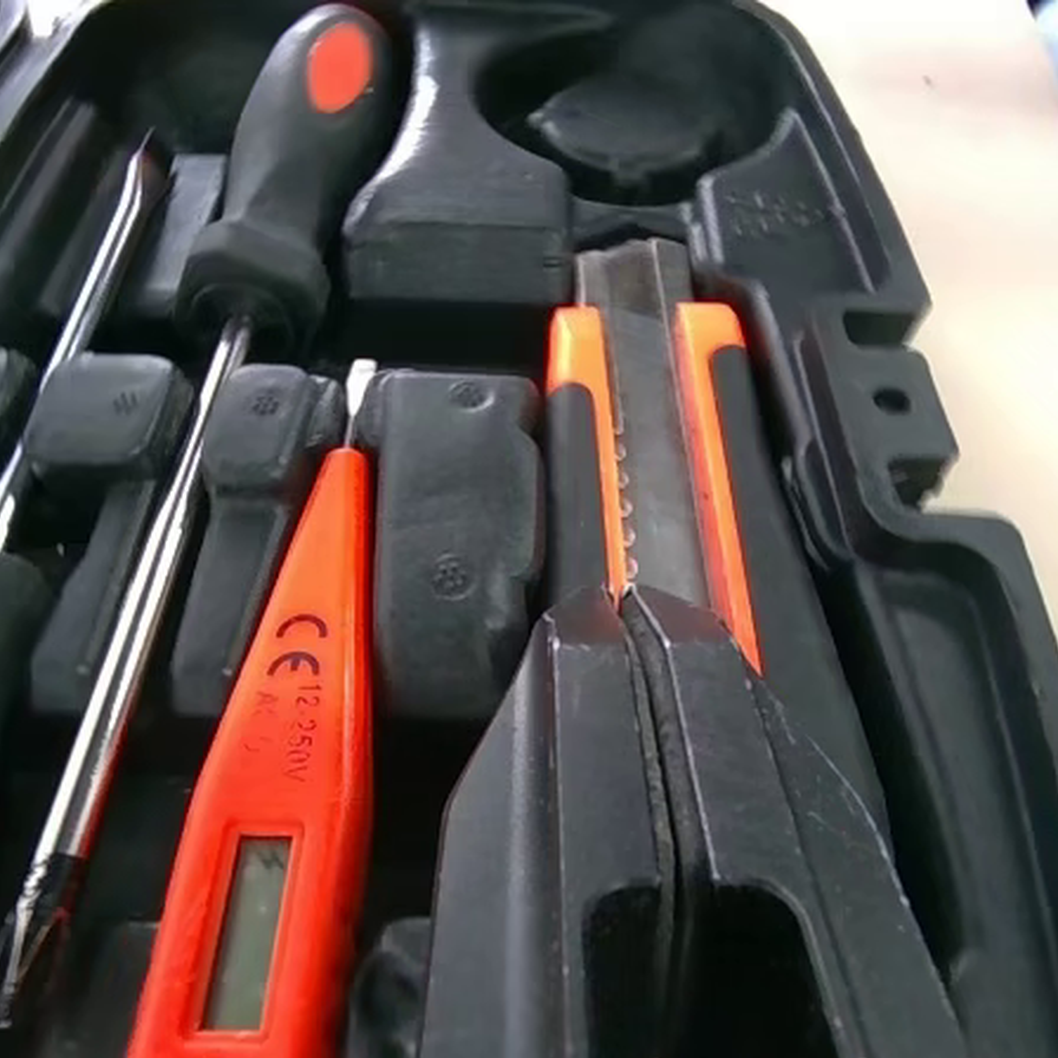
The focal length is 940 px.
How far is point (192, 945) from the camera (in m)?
0.085
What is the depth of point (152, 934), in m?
0.094
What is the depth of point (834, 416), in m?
0.122
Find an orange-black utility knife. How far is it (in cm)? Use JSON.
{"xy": [645, 452], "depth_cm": 12.9}
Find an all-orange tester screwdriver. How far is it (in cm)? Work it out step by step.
Position in the image: (275, 780)
Edges: (197, 782), (372, 823)
Apparent size = √((372 − 197)² + (823 − 782)²) = 180 px
True size ≈ 1.8 cm
Depth = focal length × true size ÷ apparent size = 940 × 1.8 ÷ 180 = 9.4 cm
